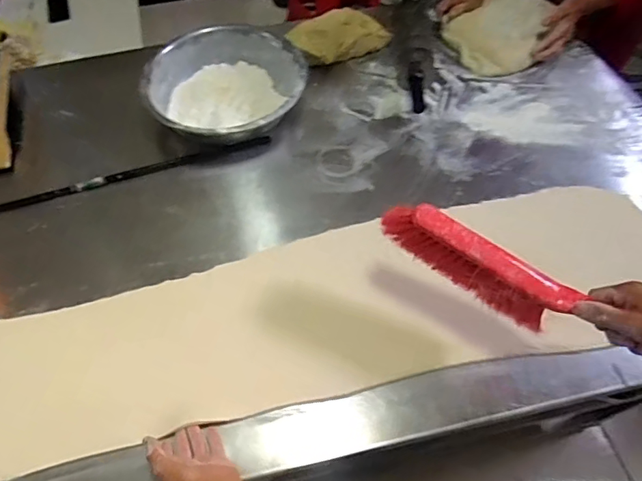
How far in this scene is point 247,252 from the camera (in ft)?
3.057

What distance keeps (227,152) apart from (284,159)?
0.127 m

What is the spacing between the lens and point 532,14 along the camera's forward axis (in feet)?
3.990

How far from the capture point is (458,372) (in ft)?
2.616

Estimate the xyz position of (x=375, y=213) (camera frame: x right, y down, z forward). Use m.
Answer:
(0.103, -0.054, 0.964)

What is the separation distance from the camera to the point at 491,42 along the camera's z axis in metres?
1.221

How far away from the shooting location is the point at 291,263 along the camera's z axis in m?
0.857

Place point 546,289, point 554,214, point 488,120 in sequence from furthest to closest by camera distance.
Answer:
point 488,120
point 554,214
point 546,289

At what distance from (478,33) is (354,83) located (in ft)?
1.083

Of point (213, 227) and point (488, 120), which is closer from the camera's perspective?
point (213, 227)

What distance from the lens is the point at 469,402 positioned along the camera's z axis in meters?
0.772

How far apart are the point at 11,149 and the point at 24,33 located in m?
0.774

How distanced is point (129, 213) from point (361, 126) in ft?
1.777

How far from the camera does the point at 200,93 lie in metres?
1.099

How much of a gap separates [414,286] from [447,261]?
0.180 m

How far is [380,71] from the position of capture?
1218mm

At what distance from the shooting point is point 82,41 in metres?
1.696

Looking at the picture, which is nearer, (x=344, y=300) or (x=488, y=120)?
(x=344, y=300)

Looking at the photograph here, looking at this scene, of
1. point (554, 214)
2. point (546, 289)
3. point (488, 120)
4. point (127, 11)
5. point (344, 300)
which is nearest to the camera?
point (546, 289)

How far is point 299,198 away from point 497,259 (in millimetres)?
419

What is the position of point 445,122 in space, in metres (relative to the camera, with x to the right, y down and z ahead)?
(0.271, -0.264, 1.113)

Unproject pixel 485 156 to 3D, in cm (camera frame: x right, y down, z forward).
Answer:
(34.2, -18.1, 107.3)

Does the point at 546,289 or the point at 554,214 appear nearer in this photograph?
the point at 546,289
